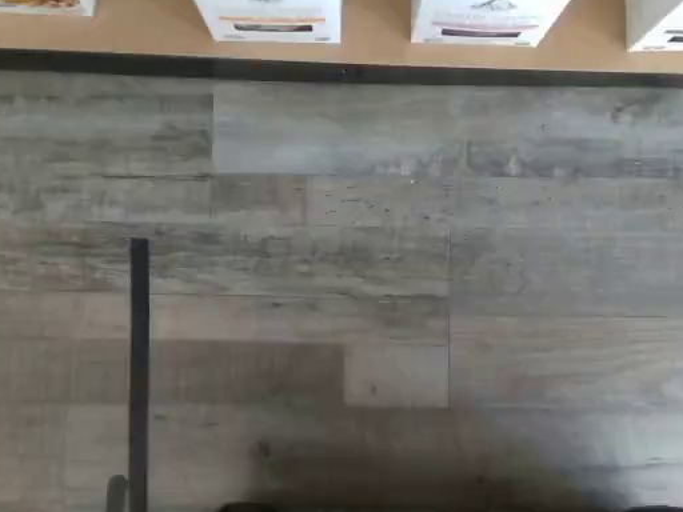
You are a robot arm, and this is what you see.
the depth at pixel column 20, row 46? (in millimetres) 773 millimetres
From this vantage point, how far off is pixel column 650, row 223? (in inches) 32.5 inches
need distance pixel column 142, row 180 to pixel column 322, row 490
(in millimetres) 366 millimetres
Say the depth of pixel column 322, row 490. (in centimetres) 81.0 centimetres
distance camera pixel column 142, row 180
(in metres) 0.835 metres
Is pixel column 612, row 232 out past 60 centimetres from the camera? yes
